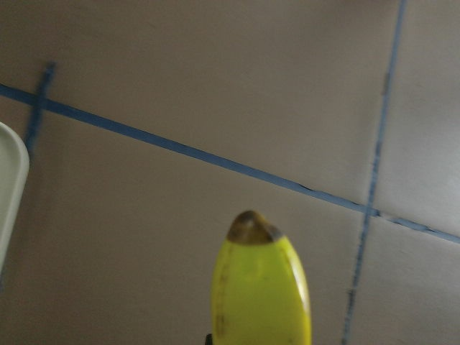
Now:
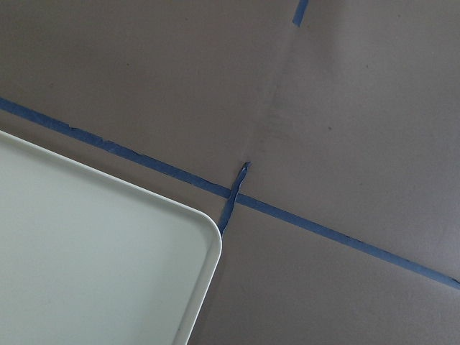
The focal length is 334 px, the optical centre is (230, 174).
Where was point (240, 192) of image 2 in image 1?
[46, 97]
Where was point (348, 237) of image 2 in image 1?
[182, 142]
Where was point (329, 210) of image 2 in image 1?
[159, 115]
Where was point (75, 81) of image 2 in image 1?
out of view
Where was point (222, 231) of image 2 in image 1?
[27, 141]
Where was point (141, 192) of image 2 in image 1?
out of view
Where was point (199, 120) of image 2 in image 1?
out of view
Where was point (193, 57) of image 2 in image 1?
out of view
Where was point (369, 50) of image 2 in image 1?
out of view
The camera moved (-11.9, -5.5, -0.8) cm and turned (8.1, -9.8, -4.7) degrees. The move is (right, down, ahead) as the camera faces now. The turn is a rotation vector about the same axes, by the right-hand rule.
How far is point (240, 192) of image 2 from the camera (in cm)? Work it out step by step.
In image 1: (46, 97)
Lens distortion: small
With the camera's turn undone = (46, 97) rotated by (-8.1, 9.8, 4.7) degrees = (122, 138)
Disparity in x = 122 - 240 = -118 px
Pixels from centre = 122 - 230 = -108 px
Depth = (focal length * move right - pixels from centre * move ahead) / disparity = (334 * (-11.9) - (-108) * (-0.8)) / (-118) = (-3974.6 - 86.4) / (-118) = -4061 / (-118) = 34.4 cm
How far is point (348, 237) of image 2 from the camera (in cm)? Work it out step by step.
In image 1: (182, 142)
Lens distortion: small
With the camera's turn undone = (182, 142) rotated by (-8.1, 9.8, 4.7) degrees = (240, 188)
Disparity in x = 240 - 348 = -108 px
Pixels from centre = 240 - 230 = 10 px
Depth = (focal length * move right - pixels from centre * move ahead) / disparity = (334 * (-11.9) - 10 * (-0.8)) / (-108) = (-3974.6 - (-8)) / (-108) = -3966.6 / (-108) = 36.7 cm
